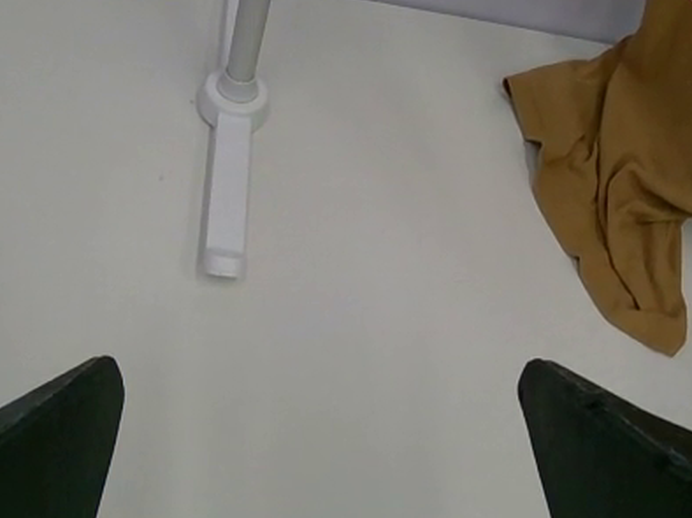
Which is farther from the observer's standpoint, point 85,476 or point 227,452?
point 227,452

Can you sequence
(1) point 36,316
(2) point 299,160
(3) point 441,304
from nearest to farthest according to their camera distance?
1. (1) point 36,316
2. (3) point 441,304
3. (2) point 299,160

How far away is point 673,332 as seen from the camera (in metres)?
0.593

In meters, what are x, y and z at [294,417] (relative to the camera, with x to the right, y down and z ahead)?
(-0.037, 0.112, 0.481)

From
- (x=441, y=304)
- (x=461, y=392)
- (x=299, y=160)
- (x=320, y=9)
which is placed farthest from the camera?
(x=320, y=9)

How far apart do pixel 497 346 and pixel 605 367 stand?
3.78 inches

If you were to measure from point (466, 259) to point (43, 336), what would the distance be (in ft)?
1.125

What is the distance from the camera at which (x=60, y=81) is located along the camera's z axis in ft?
1.951

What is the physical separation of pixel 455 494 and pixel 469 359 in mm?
109

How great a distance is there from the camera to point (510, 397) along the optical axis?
0.531 meters

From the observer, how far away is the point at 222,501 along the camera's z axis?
0.438 m

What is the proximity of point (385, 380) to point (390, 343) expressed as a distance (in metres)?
0.032

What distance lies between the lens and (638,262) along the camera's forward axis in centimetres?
62.8

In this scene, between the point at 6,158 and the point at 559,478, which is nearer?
the point at 559,478

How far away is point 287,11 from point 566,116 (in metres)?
0.304

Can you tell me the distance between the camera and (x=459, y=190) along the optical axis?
63.7 centimetres

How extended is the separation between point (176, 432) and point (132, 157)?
9.44 inches

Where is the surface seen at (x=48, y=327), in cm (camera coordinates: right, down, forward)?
(-20.9, 4.8, 47.4)

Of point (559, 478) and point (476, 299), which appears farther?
point (476, 299)

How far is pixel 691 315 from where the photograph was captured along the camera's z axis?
2.045ft

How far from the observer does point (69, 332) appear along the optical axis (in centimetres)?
47.5

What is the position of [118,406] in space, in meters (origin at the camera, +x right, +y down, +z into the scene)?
(-0.049, 0.032, 0.145)

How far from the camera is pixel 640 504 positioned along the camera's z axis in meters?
0.095
